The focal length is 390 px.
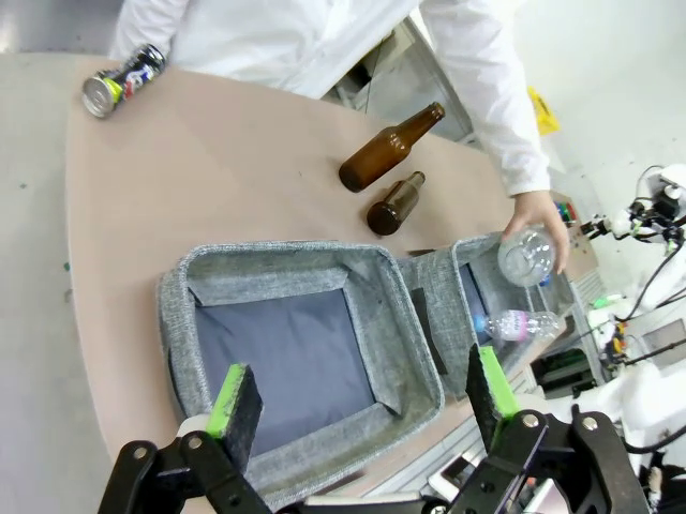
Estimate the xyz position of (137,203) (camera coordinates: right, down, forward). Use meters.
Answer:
(-0.219, -0.063, 0.371)

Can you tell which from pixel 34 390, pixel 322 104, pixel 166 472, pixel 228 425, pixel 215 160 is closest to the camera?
pixel 166 472

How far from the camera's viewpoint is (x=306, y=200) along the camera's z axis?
53.7 cm

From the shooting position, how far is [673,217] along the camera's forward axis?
2.126ft

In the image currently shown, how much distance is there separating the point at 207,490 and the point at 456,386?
49.5 centimetres

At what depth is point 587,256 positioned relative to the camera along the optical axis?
235.3 cm

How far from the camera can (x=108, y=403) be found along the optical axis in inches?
11.10

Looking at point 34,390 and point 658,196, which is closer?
point 658,196

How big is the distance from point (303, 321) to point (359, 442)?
15.8 centimetres

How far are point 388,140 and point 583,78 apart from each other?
2.85 m

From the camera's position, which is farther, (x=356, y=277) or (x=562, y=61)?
(x=562, y=61)

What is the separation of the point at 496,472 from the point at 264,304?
0.36 metres

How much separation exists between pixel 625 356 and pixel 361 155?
2350 mm

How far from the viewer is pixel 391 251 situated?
2.027ft

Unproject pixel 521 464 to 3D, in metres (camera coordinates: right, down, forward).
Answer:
(0.045, 0.051, 0.082)

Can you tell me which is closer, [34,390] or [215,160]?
[215,160]

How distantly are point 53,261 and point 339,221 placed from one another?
3.350 feet

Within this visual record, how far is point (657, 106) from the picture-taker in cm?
213.9

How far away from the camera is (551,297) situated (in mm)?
990

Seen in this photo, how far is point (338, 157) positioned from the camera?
0.62 m

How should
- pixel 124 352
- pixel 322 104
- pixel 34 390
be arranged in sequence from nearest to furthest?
pixel 124 352
pixel 322 104
pixel 34 390

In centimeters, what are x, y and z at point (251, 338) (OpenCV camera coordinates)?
(-9.6, 8.0, 39.5)

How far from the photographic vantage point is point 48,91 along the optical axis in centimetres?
114.3
